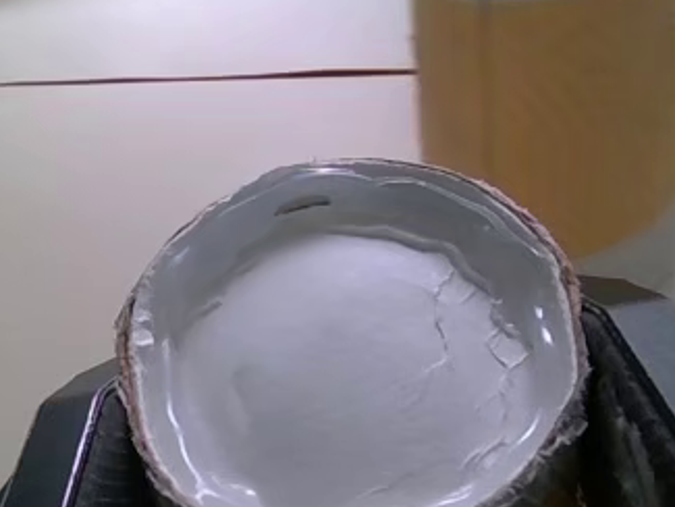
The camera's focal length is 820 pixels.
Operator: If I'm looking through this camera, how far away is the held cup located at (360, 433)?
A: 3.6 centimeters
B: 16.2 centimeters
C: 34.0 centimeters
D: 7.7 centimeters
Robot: D: 7.7 centimeters
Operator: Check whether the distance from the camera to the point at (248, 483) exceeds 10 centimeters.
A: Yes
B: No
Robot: B: No
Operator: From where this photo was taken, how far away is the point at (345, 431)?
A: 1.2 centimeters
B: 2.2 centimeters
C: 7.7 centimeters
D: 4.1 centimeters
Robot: C: 7.7 centimeters
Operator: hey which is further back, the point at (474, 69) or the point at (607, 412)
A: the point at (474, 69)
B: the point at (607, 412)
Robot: A: the point at (474, 69)
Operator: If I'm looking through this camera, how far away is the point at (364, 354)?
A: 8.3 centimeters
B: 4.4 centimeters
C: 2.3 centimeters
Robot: A: 8.3 centimeters
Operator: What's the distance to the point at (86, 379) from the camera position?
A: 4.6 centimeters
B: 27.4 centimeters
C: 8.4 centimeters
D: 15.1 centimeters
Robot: C: 8.4 centimeters
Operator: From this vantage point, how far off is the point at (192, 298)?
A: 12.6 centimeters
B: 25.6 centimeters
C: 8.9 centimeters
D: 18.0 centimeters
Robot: C: 8.9 centimeters
